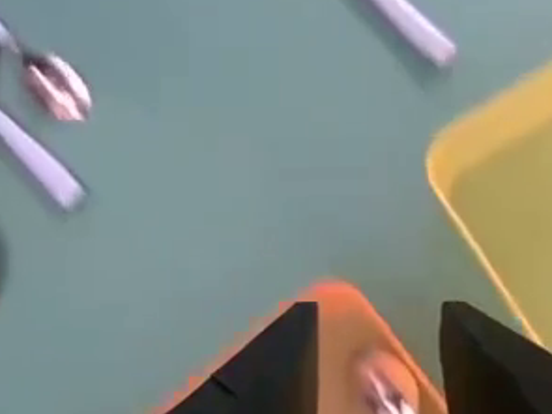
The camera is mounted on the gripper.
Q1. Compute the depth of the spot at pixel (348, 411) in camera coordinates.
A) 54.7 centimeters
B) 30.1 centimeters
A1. B

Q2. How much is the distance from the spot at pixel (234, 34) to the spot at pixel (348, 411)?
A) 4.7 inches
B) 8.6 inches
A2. B

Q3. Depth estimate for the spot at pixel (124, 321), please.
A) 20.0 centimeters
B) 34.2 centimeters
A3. B

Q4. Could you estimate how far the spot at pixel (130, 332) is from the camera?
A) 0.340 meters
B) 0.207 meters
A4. A

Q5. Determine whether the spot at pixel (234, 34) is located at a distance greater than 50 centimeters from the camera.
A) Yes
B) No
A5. B

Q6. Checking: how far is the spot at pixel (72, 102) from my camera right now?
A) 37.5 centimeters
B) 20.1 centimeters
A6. A

